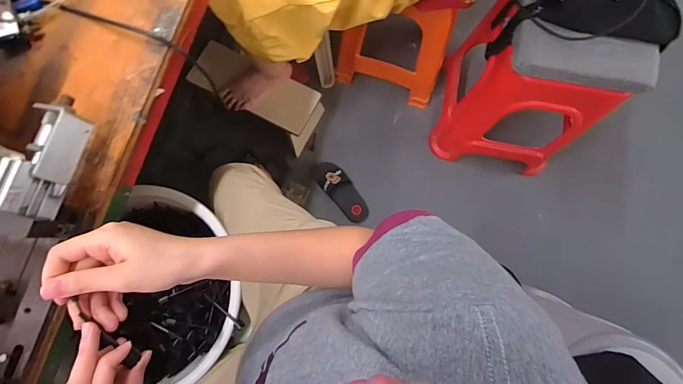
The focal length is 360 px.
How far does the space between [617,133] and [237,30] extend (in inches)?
50.81

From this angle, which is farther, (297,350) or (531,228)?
(531,228)

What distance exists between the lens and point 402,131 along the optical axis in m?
1.239

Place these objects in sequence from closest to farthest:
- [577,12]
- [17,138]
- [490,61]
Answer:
[17,138]
[577,12]
[490,61]

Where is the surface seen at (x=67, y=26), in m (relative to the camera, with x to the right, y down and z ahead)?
(-0.376, -0.227, 0.491)

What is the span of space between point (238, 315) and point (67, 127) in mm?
375

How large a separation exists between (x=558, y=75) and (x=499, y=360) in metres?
0.701

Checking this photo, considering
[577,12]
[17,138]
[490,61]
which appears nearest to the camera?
[17,138]

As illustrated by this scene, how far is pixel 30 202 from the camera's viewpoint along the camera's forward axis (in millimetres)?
375

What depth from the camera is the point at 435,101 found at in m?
1.206

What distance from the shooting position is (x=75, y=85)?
0.475 meters

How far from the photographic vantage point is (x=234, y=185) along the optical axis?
26.19 inches

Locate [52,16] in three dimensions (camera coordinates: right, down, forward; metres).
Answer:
(-0.395, -0.239, 0.489)

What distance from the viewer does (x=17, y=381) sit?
15.63 inches

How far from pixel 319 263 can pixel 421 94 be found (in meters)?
0.931

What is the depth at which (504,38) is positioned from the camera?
0.815 meters

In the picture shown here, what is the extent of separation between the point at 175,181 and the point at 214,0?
27.33 inches

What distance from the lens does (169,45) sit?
49.6 centimetres

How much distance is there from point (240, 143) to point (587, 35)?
0.978 meters

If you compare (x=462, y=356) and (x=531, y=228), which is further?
(x=531, y=228)

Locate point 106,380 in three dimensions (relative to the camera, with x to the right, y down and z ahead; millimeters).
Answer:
(-186, 149, 283)

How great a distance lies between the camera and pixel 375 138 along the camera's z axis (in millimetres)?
1230

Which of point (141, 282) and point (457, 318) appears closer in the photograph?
point (457, 318)
